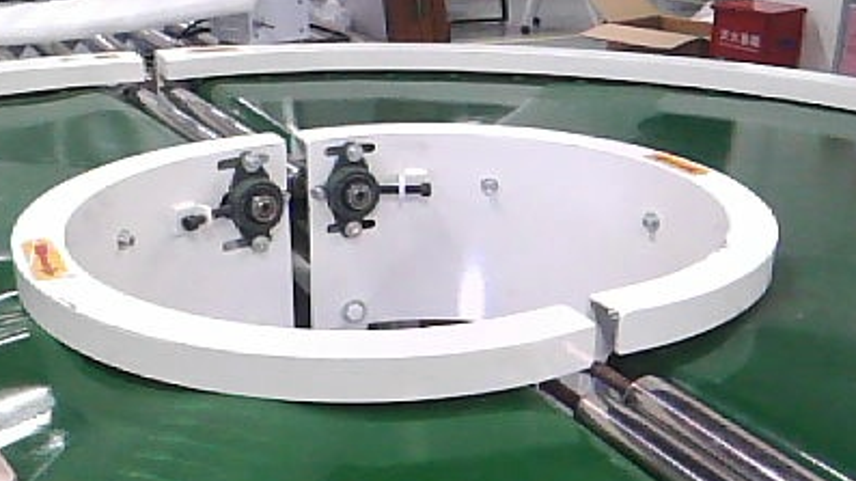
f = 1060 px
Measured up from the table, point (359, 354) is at 3.8 cm.
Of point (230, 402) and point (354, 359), point (230, 402) is lower.
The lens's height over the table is 33.0 cm.
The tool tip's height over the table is 25.5 cm.
